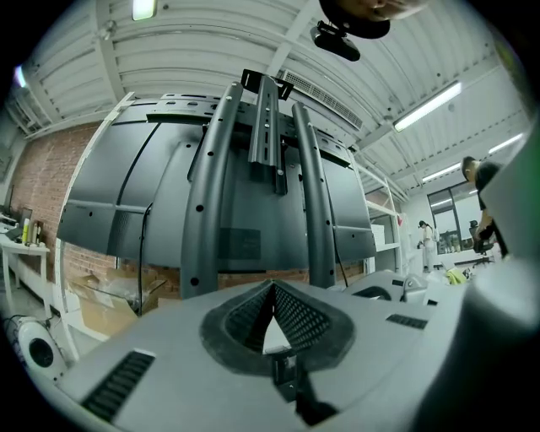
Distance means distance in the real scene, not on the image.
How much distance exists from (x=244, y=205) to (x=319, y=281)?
20.5 cm

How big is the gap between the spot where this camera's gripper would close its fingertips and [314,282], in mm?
131

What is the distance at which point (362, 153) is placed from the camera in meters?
1.805

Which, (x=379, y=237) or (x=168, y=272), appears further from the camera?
(x=379, y=237)

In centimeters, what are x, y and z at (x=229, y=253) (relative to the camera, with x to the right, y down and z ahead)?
(-7.4, 6.7, 22.2)

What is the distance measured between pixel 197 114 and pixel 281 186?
0.918ft

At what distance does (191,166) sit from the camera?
0.245m

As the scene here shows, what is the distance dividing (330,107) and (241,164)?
159.2 cm

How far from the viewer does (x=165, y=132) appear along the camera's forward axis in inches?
11.01

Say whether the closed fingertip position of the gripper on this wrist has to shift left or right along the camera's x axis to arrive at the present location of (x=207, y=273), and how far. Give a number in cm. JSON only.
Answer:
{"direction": "left", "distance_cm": 8.2}

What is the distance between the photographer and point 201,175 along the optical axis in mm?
159

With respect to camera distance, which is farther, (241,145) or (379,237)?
(379,237)

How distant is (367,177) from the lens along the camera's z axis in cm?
130.5

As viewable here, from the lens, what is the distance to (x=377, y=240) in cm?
109.5

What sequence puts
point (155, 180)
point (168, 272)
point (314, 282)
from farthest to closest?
point (168, 272), point (155, 180), point (314, 282)

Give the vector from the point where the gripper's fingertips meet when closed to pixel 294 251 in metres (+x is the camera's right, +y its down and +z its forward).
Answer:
(0.042, 0.022, 0.157)

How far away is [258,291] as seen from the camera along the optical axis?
0.090m

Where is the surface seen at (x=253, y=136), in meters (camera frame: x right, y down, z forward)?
(-0.041, -0.191, 0.271)

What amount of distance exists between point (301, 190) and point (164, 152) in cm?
39.1

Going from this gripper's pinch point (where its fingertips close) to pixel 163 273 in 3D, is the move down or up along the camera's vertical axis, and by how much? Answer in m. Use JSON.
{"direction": "down", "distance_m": 0.413}

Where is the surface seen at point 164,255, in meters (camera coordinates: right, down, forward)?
(-0.183, 0.067, 0.179)

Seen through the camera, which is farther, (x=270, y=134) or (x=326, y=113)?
(x=326, y=113)

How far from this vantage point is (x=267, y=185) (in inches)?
11.86

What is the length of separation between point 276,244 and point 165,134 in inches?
17.55

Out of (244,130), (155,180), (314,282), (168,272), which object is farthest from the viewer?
(168,272)

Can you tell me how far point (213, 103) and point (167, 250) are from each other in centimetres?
38.2

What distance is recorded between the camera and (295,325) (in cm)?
7.4
